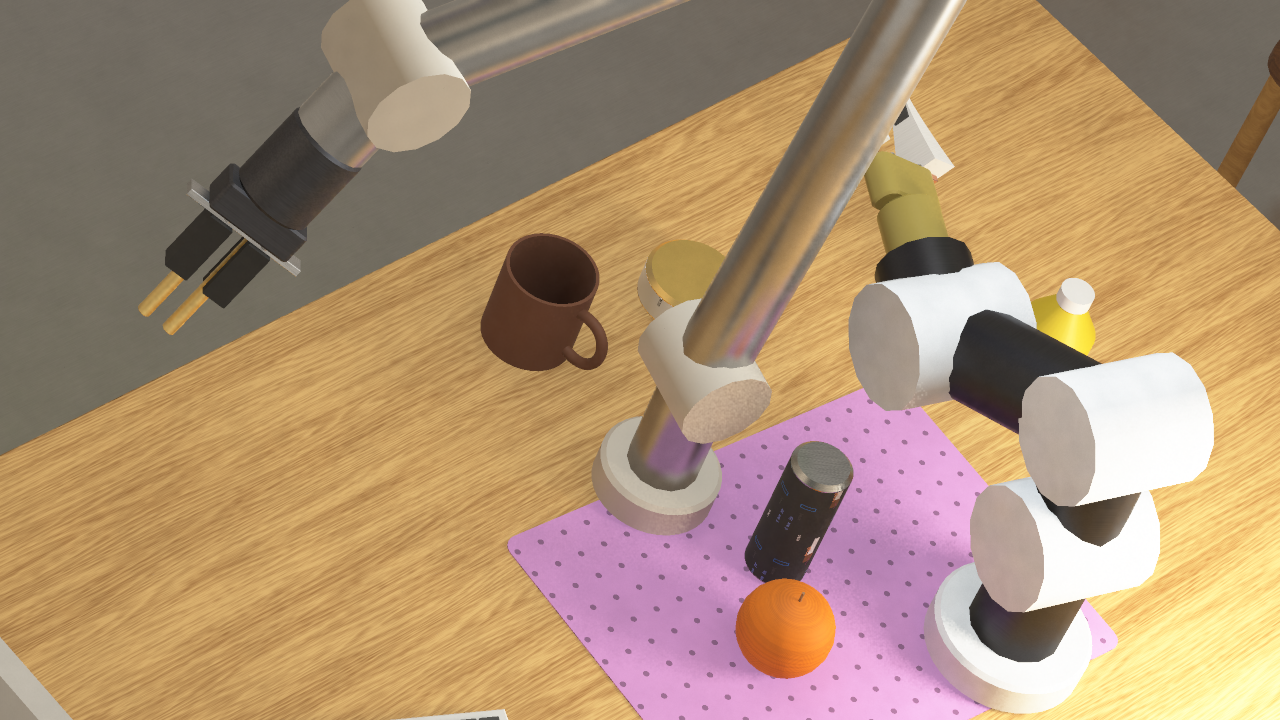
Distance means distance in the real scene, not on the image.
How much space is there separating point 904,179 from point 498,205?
1.590 metres

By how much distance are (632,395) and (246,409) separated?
1.118ft

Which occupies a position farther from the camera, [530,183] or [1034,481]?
[530,183]

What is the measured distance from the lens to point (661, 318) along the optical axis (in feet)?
12.470

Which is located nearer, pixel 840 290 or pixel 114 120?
pixel 840 290

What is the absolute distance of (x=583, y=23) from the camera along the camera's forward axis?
334.4 centimetres

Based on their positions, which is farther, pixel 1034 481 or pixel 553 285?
pixel 553 285

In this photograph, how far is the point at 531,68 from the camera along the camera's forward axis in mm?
5579

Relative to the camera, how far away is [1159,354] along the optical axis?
12.262ft

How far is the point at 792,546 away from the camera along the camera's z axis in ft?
12.622

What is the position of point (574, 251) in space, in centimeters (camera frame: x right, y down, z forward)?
(-5.5, -9.1, 396.7)

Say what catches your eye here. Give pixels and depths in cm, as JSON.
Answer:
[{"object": "can", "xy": [799, 512], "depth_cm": 381.8}]

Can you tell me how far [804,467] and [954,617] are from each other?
19.3cm

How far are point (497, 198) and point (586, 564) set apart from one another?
1618 millimetres

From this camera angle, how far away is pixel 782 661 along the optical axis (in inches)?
148.94

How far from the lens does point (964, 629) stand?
12.705 feet

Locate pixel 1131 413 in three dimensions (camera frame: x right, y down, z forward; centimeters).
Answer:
(38.1, 4.1, 366.9)

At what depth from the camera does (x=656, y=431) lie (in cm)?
383.8
